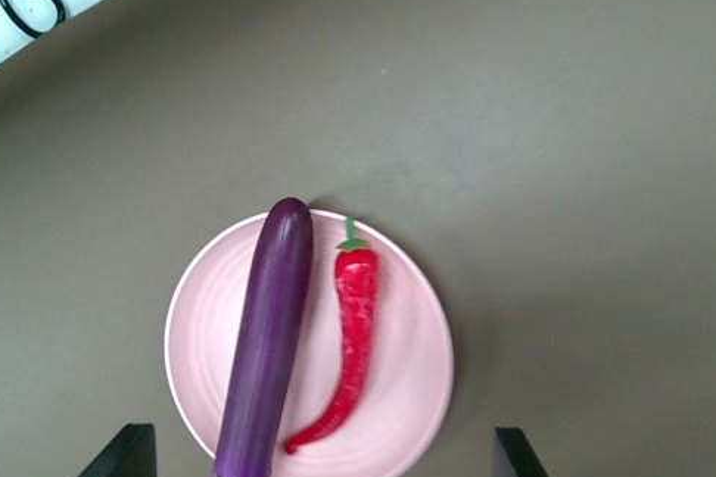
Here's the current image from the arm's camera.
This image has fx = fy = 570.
<question>Operator question: is the purple eggplant at <264, 355> to the gripper's left in this view? (Y/N)</question>
<answer>Y</answer>
<question>Operator question: is the plate at <402, 304> to the gripper's left in this view? (Y/N)</question>
<answer>N</answer>
<question>What advance is still needed to bring the fingertips level with the purple eggplant at <264, 355>, in centimeters?</question>
<answer>17.9</answer>
<question>Looking down the gripper's axis, how far ahead of the tips is the plate at <402, 304>, in centimeters?</question>
<answer>21.2</answer>
<question>What is the remaining forward travel for the fingers to reach the red chili at <351, 349>, in centimeters?</question>
<answer>19.6</answer>
<question>What lateral offset do the fingertips have to make up to be aligned with the red chili at <351, 349>, in centimeters? Count left as positive.</question>
<answer>-0.3</answer>
